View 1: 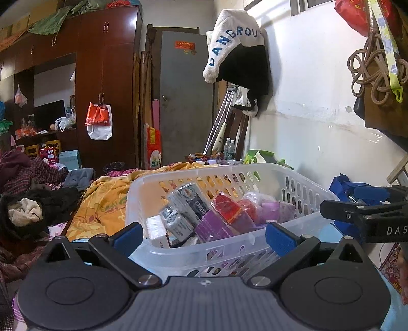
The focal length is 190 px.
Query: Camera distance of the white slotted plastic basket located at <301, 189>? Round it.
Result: approx. 31 centimeters
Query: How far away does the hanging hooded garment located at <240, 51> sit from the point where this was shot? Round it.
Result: approx. 104 centimeters
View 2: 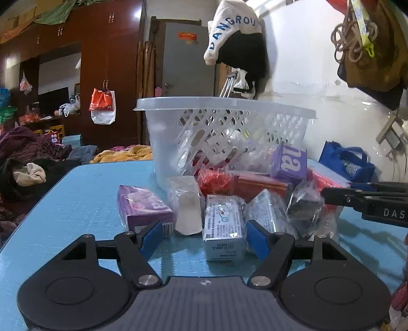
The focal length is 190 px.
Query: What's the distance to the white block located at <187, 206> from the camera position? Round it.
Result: approx. 17 centimeters
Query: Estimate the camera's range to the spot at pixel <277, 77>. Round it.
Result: approx. 111 centimeters
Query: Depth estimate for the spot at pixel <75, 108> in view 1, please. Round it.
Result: approx. 187 centimeters
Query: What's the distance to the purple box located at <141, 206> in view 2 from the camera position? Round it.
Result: approx. 17 centimeters
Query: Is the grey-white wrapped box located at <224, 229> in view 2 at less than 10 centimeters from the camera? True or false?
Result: false
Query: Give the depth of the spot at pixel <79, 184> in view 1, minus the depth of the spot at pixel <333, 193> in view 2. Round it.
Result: 95 centimeters
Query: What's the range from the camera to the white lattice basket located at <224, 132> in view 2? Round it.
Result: approx. 24 centimeters
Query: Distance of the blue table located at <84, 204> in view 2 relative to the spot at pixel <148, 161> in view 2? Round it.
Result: approx. 18 centimeters
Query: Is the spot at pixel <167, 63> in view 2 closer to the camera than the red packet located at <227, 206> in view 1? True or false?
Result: false
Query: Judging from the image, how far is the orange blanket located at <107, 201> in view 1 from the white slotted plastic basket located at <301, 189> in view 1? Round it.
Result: approx. 96 centimeters
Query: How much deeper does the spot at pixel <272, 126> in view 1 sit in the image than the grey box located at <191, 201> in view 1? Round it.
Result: approx. 97 centimeters
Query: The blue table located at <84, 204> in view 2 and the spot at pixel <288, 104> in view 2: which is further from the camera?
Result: the spot at pixel <288, 104> in view 2
